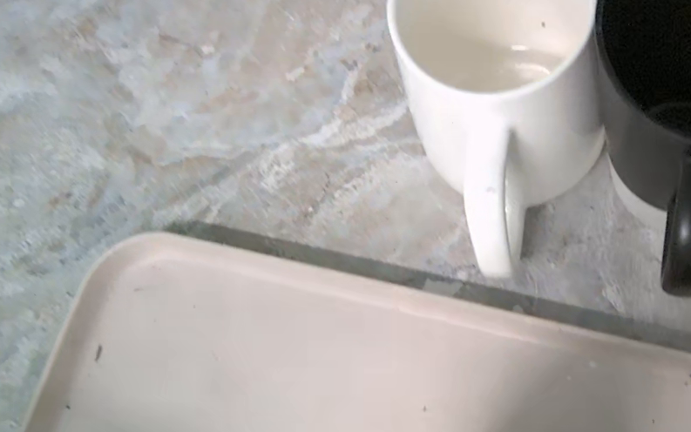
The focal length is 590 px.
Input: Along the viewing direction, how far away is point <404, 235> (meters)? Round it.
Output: Approx. 0.30 meters
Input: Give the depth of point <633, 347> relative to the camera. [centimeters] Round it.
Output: Approx. 23 centimeters
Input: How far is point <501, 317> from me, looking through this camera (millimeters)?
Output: Approx. 257 millimeters
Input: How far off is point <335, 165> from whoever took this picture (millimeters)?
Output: Approx. 330 millimeters
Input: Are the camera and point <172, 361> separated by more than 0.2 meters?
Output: Yes
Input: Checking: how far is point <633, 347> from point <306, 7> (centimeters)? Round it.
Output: Approx. 25 centimeters
